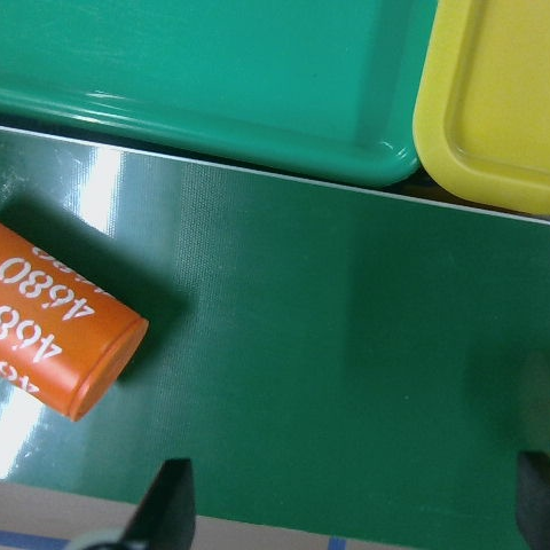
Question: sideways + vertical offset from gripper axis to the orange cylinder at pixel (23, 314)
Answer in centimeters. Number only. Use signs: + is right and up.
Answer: -11.1, 4.1

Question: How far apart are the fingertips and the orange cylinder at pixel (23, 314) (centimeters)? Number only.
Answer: 12.1

